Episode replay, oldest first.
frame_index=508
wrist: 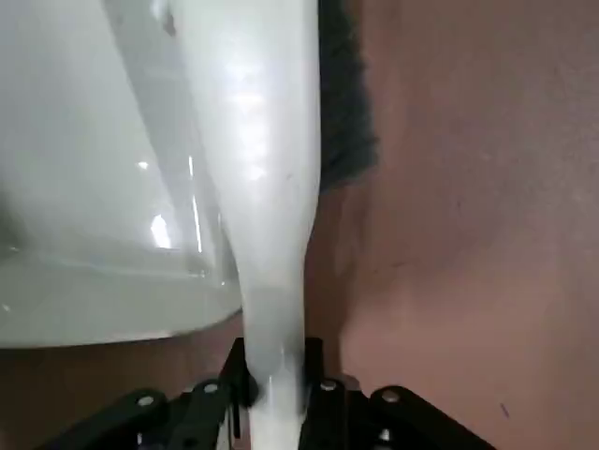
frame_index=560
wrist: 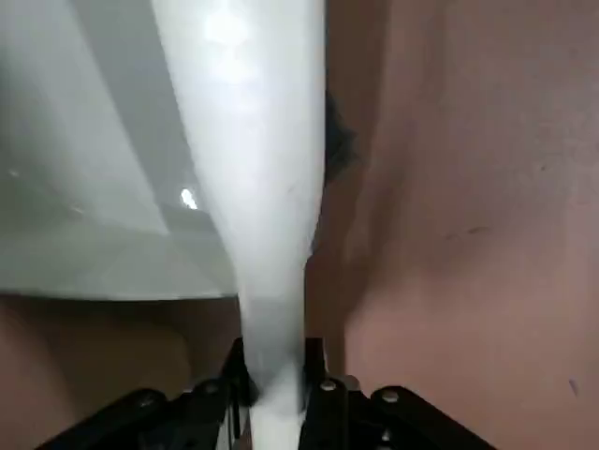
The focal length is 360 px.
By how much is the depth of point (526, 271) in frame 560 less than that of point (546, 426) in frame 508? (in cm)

3.0 centimetres

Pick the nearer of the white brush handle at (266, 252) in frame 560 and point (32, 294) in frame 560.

The white brush handle at (266, 252) in frame 560

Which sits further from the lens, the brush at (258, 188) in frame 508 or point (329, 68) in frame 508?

Point (329, 68) in frame 508

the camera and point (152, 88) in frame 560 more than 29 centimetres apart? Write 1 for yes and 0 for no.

0

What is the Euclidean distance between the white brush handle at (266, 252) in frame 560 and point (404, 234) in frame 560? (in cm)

7.0 centimetres

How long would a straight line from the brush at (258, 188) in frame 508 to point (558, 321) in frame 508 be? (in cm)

16.3 centimetres

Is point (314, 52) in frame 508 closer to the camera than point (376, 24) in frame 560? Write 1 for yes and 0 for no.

1

